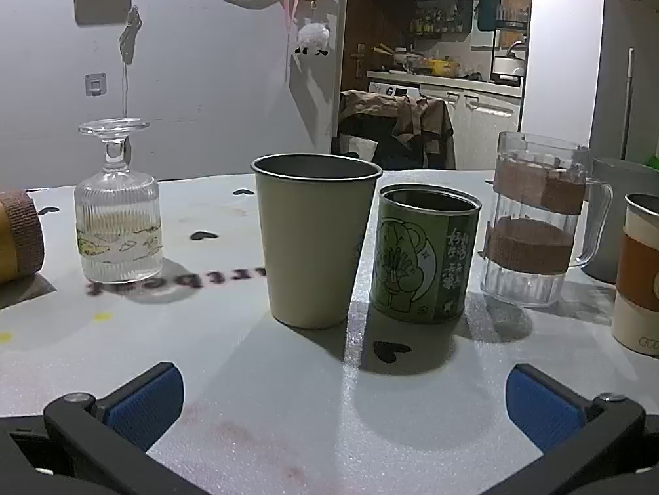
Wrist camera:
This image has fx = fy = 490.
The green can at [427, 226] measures 2.6 inches across.
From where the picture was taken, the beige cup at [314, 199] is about 10.8 inches away.
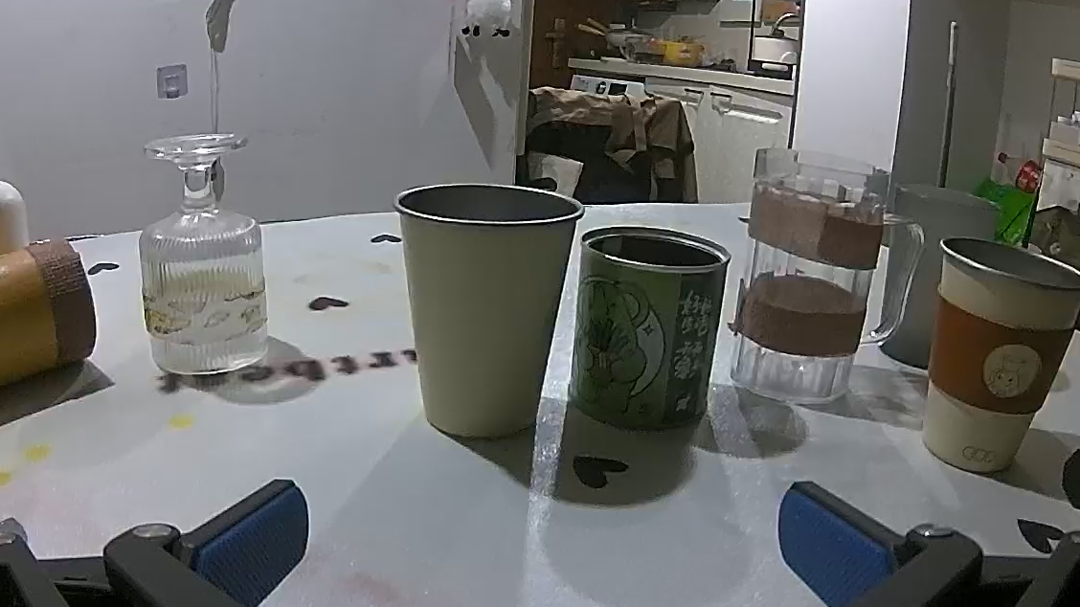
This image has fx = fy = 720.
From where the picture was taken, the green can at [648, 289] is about 12.2 inches away.
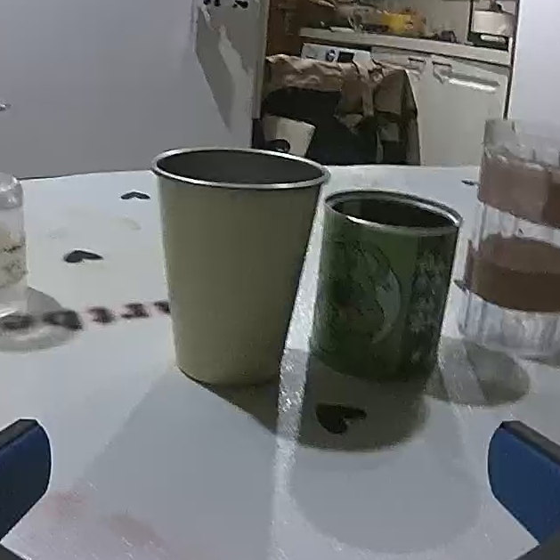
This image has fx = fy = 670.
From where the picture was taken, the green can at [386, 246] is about 12.2 inches away.
